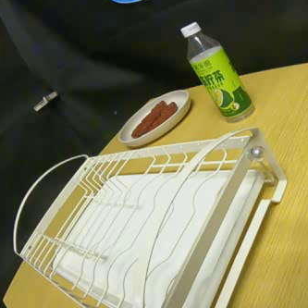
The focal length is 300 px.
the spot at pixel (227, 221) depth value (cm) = 32.5
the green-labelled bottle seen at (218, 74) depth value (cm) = 47.0
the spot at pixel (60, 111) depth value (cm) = 120.0
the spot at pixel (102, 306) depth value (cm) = 36.1
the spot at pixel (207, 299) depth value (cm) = 25.8
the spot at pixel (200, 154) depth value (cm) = 24.9
